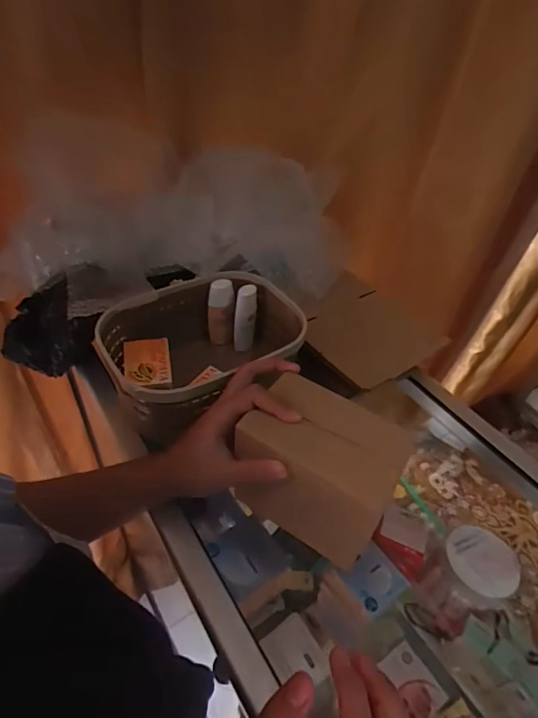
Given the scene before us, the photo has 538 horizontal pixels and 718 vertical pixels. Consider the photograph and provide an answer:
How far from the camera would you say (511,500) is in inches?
61.38

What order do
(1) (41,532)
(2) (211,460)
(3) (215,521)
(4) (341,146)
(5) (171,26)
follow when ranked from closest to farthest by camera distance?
(1) (41,532), (2) (211,460), (5) (171,26), (3) (215,521), (4) (341,146)

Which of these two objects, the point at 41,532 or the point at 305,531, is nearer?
the point at 41,532

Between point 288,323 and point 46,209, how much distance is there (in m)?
0.345

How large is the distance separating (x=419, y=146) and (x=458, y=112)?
0.229 feet

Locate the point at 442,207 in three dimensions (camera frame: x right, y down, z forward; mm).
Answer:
(342, -300, 857)

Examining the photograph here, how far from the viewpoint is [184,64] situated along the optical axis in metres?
0.487

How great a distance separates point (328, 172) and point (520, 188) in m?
0.366

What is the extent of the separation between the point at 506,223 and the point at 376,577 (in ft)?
2.407

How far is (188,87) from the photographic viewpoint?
0.541m

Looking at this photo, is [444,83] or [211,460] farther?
[444,83]

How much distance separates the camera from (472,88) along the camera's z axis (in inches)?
25.45

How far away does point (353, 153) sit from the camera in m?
0.715

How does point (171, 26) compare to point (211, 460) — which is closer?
point (211, 460)

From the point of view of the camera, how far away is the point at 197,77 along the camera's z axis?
0.510 meters

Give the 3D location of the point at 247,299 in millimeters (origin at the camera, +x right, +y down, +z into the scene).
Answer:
(-26, -73, 528)

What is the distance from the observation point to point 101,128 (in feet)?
2.182

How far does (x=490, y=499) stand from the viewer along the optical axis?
157.3 centimetres

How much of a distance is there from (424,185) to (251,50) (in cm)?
49.0

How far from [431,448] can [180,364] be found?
135.5 centimetres

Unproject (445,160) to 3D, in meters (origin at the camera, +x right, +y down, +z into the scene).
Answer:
(0.308, -0.345, 0.756)

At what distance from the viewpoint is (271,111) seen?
588 mm

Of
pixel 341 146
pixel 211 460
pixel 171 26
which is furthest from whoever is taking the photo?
pixel 341 146
